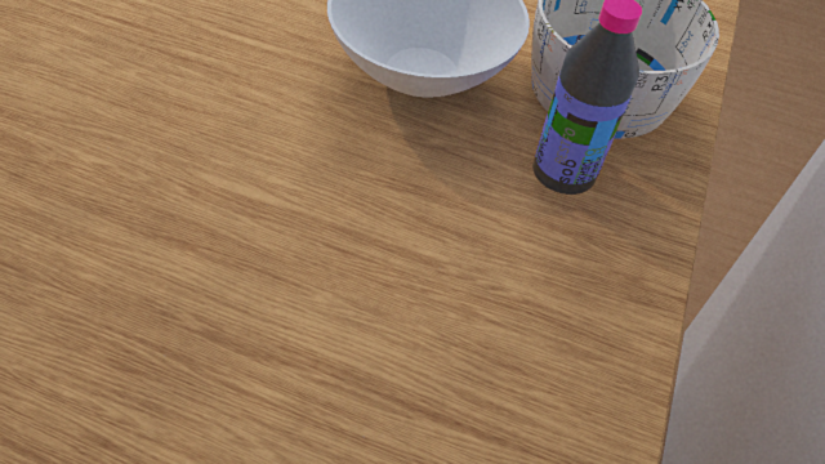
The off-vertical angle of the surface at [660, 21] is 8°.
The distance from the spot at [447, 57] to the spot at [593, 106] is 23.4 cm.
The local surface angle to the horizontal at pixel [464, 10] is 50°.
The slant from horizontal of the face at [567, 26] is 78°.
